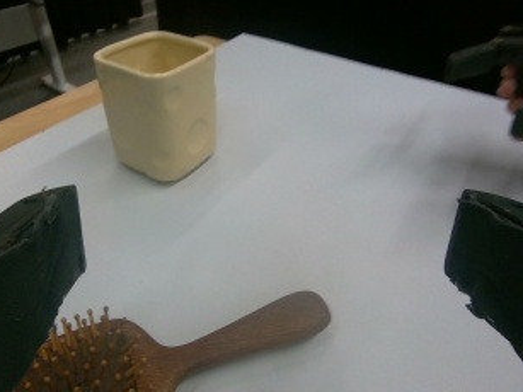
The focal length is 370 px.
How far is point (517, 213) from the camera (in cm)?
7.2
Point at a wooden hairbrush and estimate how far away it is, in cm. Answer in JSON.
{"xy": [103, 357], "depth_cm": 19.7}
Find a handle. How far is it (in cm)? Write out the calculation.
Pixel: (293, 317)
Edge pixels: (181, 363), (325, 305)
Size in the image = √((325 - 181)² + (363 - 305)²) = 155 px
Actual size ≈ 9.5 cm
Depth = focal length × actual size / size in the image = 370 × 9.5 / 155 = 22.7 cm
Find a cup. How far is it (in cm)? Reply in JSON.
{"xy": [181, 132], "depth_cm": 31.3}
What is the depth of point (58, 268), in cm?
7.6
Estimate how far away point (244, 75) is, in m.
0.529
